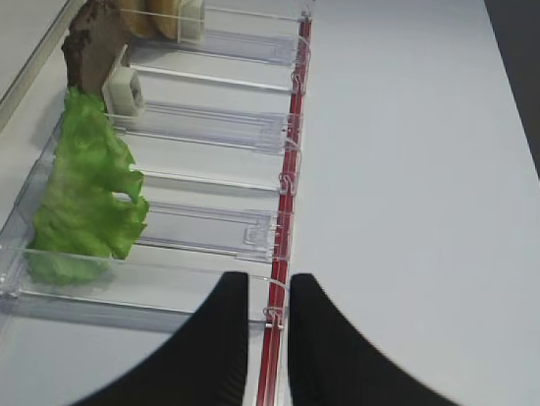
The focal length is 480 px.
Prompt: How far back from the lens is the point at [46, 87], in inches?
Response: 16.4 in

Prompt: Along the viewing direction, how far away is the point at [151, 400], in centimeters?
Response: 6.4 cm

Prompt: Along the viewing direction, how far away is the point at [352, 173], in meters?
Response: 0.377 m

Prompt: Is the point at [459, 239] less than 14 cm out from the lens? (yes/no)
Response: no

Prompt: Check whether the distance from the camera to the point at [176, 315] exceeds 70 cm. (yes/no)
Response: no

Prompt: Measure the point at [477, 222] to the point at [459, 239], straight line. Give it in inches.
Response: 0.9 in

